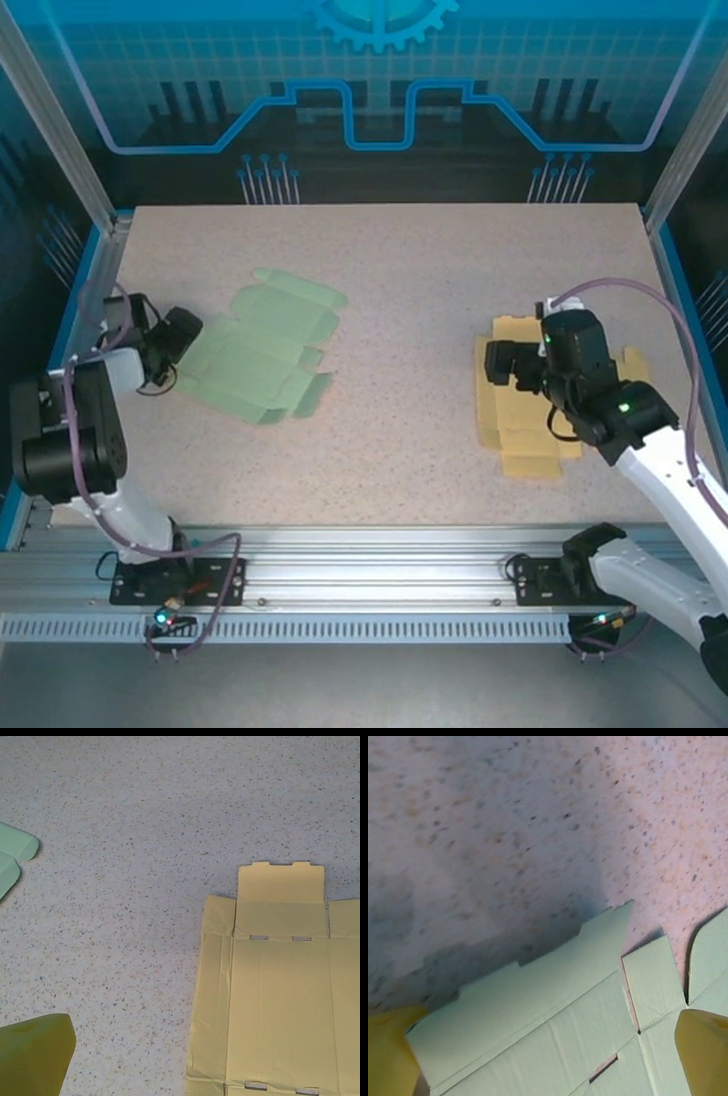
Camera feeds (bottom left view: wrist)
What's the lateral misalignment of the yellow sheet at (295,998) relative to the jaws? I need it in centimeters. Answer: Right: 7.8 cm
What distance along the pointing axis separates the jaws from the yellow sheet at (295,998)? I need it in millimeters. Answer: 157 mm
